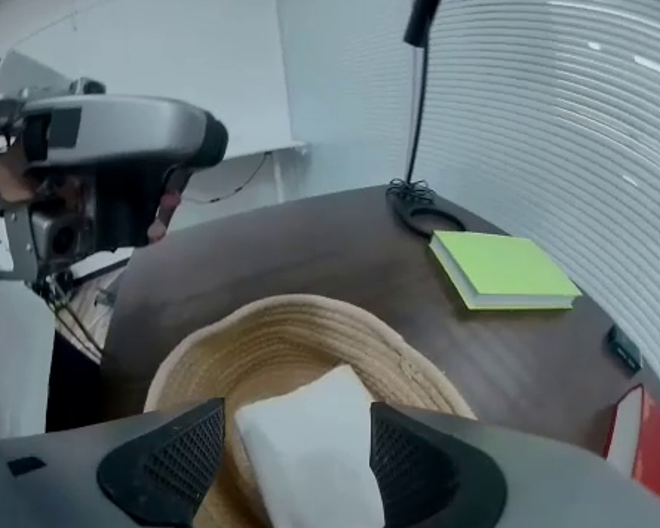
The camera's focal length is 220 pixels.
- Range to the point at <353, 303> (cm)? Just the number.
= 28.1
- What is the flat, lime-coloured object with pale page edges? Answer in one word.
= Book
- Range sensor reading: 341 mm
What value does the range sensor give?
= The range sensor reads 341 mm.
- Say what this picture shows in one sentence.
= A gripper reaches towards a white item in a woven basket on a dark table, with a few other objects nearby.
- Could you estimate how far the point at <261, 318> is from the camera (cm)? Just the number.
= 15.6
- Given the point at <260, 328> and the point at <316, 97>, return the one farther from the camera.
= point at <316, 97>
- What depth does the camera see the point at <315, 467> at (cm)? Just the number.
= 9.1
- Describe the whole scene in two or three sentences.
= A gripper with two dark textured fingers is over a woven basket that has a white item in it, on a dark tabletop. A green book, part of a red object and a black stand with a cable are also on the table. Another grey and black device is held up at the left, and a pale ribbed surface curves behind the table on the right.
